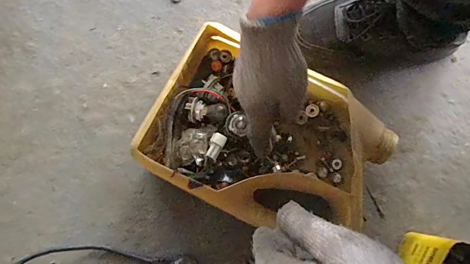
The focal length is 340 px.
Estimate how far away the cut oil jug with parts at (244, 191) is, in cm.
43.5
